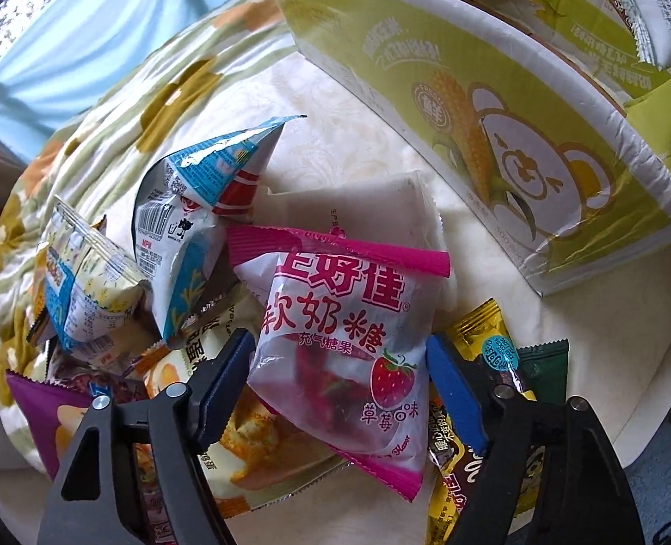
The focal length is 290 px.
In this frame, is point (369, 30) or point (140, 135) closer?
point (369, 30)

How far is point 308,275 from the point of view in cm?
9.8

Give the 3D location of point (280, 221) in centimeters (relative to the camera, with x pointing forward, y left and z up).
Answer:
(15.3, 3.0, 2.8)

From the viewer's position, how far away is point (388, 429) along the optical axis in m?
0.09

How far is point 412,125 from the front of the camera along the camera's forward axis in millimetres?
162

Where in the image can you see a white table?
(587, 328)

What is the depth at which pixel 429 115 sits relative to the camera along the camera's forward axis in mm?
135

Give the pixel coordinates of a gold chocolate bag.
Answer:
[453,471]

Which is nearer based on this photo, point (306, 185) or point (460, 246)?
point (460, 246)

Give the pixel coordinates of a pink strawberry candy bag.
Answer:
[341,347]

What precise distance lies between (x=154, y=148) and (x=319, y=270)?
610 millimetres

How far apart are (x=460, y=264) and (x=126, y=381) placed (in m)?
0.23

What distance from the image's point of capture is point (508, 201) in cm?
12.1

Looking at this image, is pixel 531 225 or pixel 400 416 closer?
pixel 400 416

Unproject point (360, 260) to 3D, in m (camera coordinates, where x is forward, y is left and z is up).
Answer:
(0.100, -0.009, 0.004)

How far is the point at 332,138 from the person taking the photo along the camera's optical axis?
0.651 feet

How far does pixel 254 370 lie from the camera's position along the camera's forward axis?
0.291 feet

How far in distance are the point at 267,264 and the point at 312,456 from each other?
83mm

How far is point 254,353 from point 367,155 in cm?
15.3

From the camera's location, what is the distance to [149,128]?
515 mm

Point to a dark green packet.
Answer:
(543, 371)
